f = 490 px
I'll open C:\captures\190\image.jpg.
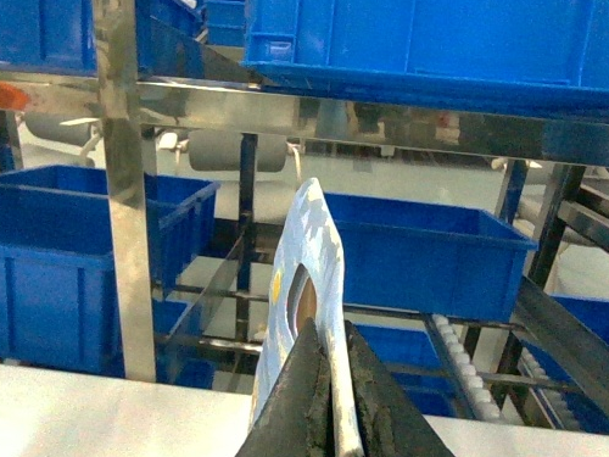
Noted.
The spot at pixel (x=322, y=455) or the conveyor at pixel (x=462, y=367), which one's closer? The spot at pixel (x=322, y=455).
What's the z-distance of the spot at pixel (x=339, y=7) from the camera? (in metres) 0.393 m.
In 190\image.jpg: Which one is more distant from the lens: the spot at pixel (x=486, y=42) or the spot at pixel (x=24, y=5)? The spot at pixel (x=24, y=5).
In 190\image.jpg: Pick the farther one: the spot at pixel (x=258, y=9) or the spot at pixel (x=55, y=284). The spot at pixel (x=55, y=284).
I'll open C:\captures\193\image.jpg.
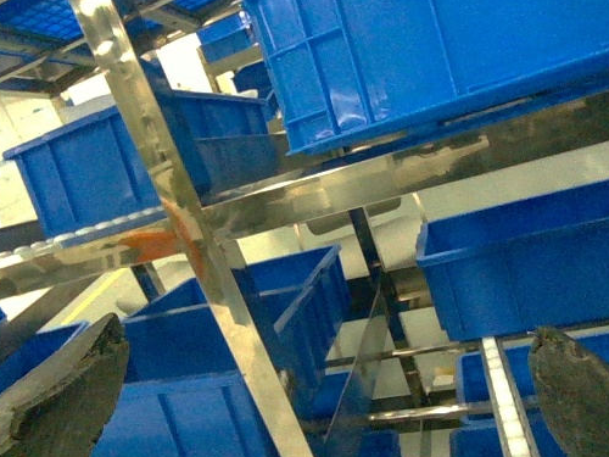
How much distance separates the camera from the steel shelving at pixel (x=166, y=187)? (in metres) 0.424 m.
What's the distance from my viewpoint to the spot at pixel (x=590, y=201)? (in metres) 1.052 m.
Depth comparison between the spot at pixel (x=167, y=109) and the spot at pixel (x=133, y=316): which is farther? The spot at pixel (x=133, y=316).
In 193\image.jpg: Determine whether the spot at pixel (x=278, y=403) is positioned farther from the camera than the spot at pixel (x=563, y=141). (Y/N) Y.
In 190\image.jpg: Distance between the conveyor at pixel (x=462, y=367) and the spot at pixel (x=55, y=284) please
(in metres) 0.623 m.
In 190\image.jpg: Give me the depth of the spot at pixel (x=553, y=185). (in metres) 1.085 m.
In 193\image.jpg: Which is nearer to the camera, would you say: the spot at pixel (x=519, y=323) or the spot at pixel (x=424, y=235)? The spot at pixel (x=519, y=323).
